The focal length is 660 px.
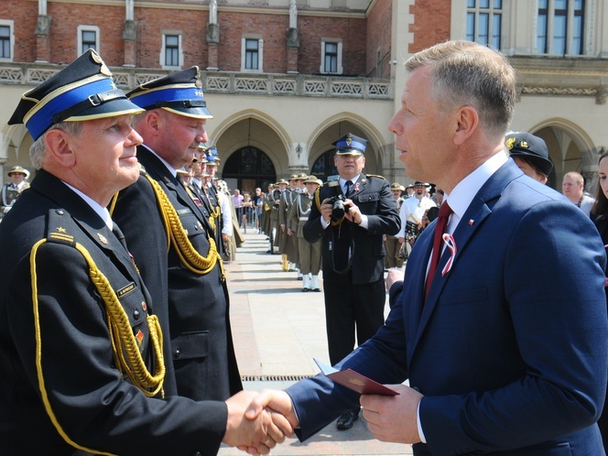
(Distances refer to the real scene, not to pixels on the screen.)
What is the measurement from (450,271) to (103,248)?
1066 millimetres

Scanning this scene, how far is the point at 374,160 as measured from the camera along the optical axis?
1221 inches

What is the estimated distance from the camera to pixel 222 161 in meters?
32.1

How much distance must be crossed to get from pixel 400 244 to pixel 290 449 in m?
8.33

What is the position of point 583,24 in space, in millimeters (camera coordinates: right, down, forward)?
(11668, -8499, 27262)

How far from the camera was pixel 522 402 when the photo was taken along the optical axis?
1.59 meters

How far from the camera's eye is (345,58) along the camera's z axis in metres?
33.1

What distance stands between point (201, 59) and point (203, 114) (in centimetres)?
2986

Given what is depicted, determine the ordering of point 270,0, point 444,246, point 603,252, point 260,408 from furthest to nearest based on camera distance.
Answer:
1. point 270,0
2. point 260,408
3. point 444,246
4. point 603,252

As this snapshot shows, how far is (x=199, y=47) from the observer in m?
32.0

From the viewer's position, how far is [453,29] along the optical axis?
2678cm

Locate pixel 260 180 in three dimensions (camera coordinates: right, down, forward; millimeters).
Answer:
(-2146, -2331, 32650)

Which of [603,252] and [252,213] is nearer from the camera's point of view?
[603,252]

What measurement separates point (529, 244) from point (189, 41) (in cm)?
3219

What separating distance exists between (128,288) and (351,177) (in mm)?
3845

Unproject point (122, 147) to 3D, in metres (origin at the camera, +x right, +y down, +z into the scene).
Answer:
(-0.60, -0.27, 2.21)

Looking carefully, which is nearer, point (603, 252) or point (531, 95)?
point (603, 252)

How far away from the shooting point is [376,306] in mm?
5422

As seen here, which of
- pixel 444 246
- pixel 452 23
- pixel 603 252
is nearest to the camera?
pixel 603 252

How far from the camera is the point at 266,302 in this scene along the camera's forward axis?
10461 millimetres

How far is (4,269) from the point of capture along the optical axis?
1871mm

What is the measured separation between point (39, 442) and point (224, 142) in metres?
30.3

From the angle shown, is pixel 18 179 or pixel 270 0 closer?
pixel 18 179
